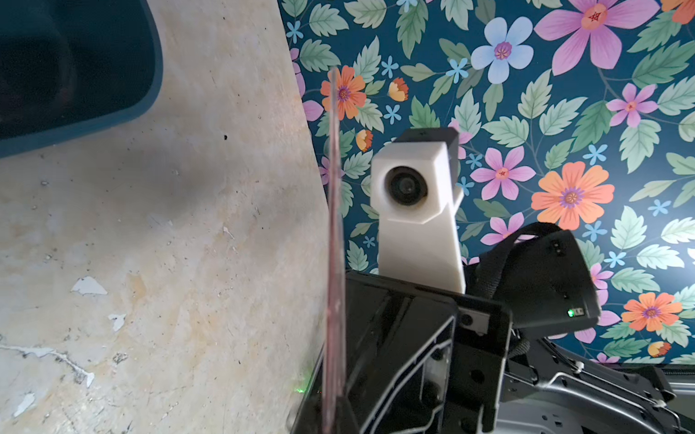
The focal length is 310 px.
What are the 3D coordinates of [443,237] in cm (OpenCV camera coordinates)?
(4.3, 0.9, 14.3)

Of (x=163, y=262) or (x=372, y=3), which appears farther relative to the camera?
(x=372, y=3)

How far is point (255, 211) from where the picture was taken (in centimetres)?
38.6

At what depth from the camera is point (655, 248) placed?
1.916ft

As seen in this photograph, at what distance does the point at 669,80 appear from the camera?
0.500m

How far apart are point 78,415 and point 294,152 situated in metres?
0.417

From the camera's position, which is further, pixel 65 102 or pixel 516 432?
pixel 516 432

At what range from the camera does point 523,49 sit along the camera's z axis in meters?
0.526

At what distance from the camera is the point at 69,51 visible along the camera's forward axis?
0.620ft

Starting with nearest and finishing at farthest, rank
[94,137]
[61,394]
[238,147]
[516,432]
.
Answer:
[61,394] < [94,137] < [516,432] < [238,147]

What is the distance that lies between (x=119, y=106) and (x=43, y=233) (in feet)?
0.276

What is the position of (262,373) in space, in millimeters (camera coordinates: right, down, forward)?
(-103, 177, 352)

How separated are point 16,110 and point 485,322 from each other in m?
0.263

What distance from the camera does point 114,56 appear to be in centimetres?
18.7

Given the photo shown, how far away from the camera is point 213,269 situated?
0.297 m

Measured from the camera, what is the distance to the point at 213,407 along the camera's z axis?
10.69 inches

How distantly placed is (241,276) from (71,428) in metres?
0.188

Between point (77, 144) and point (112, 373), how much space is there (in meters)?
0.144

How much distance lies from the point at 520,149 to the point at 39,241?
648 mm

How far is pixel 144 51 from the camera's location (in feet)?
0.601

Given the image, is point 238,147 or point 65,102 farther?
point 238,147

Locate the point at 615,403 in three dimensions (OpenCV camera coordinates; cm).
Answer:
(21.5, 14.1, 24.9)

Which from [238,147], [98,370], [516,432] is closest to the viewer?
[98,370]
